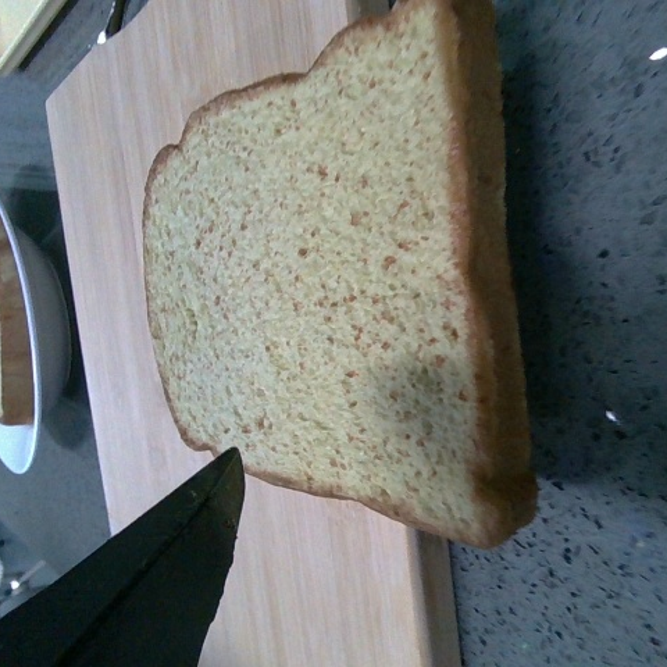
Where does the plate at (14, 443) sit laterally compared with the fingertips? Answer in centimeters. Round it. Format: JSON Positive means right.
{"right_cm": -30}
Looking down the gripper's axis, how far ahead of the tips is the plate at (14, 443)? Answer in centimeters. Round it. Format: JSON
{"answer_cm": 23}
